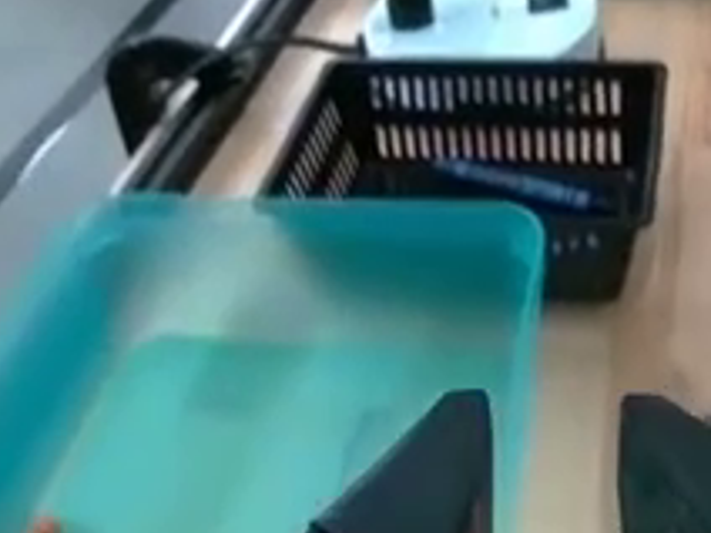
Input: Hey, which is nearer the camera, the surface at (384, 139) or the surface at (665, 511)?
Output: The surface at (665, 511) is closer to the camera.
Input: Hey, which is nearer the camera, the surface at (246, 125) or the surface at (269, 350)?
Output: The surface at (269, 350) is closer to the camera.
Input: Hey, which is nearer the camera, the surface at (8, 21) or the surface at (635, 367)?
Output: The surface at (635, 367) is closer to the camera.
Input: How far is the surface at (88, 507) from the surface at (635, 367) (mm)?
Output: Approximately 207mm.
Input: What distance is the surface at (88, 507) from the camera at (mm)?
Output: Approximately 401mm.
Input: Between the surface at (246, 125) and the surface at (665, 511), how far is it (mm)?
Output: It comes to 500mm.
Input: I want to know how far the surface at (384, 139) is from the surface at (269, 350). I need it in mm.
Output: Estimated: 128mm.
